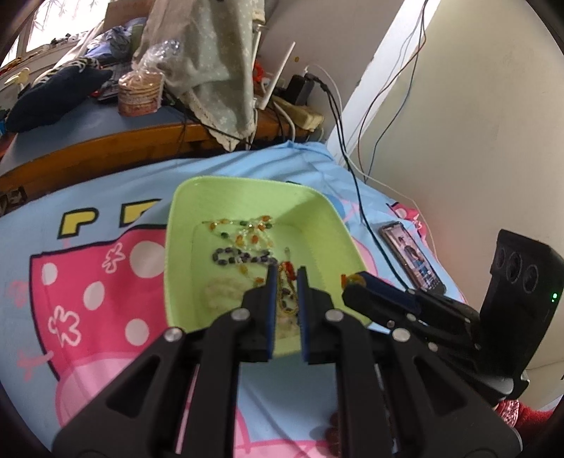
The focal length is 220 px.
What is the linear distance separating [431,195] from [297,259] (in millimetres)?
400

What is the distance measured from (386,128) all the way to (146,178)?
53.3 centimetres

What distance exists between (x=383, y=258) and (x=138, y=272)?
312 mm

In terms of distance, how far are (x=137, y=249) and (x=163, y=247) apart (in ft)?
0.092

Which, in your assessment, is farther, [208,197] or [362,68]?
[362,68]

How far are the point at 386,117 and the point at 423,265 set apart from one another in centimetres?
37.6

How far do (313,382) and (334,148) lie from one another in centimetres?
47.4

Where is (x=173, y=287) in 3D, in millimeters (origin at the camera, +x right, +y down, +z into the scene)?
(-76, 44, 129)

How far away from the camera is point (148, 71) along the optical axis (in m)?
0.233

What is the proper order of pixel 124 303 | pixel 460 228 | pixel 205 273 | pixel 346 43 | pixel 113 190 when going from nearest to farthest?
pixel 124 303, pixel 205 273, pixel 113 190, pixel 346 43, pixel 460 228

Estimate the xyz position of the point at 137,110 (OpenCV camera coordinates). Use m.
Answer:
(-0.237, -0.180, 0.252)

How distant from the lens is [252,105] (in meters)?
0.296

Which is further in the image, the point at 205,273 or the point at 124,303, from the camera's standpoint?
the point at 205,273

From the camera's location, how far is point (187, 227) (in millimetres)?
192

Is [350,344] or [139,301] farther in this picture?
[139,301]

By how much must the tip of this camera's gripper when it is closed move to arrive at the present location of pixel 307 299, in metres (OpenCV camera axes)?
(0.010, -0.002, -0.043)

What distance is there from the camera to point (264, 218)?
0.832 ft

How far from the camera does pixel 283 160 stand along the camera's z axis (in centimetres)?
39.0

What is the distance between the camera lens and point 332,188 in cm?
37.6

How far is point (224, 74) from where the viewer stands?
0.848 ft

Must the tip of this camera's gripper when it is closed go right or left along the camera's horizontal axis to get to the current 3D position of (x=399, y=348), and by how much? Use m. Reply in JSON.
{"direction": "right", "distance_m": 0.039}

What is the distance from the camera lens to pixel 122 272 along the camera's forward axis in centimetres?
15.3

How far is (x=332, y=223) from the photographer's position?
23.9cm

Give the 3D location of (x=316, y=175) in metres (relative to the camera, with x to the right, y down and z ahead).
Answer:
(0.055, -0.085, 0.383)

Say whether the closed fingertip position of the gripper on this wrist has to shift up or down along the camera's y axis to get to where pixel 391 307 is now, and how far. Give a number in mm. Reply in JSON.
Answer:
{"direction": "down", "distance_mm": 19}

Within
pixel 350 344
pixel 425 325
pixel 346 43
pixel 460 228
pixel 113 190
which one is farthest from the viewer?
pixel 460 228

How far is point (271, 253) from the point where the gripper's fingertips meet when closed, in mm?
100
